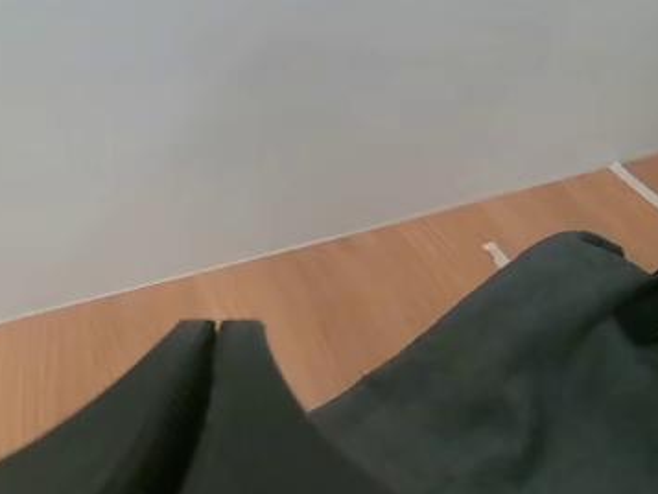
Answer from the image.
**Out of pixel 459,487 and pixel 242,310, which one is the farther away?
1) pixel 459,487 2) pixel 242,310**
2) pixel 242,310

**If I'm looking through this camera, how far away is pixel 338,336?
1) 187 cm 2) 55 cm 3) 83 cm 4) 125 cm**
2) 55 cm

**In three-dimensional space, how far apart are pixel 459,487 and pixel 599,41?
1) 71 cm 2) 39 cm**
2) 39 cm

**Can you estimate how far pixel 622,461 is from pixel 23,98?
1) 76 cm 2) 44 cm**
2) 44 cm

